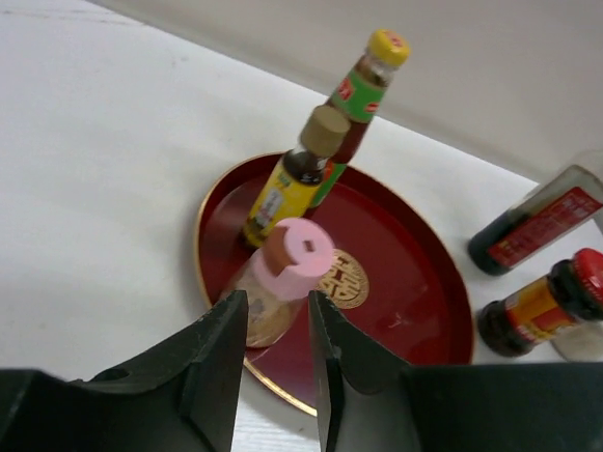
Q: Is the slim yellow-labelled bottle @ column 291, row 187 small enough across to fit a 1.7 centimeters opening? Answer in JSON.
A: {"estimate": false}
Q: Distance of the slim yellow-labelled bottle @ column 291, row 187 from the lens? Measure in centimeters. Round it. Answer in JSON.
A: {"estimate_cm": 31}
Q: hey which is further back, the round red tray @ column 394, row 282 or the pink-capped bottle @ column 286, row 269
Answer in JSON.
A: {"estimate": "round red tray"}
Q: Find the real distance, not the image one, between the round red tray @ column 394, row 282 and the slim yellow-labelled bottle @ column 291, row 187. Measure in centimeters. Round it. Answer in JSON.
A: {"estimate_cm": 19}
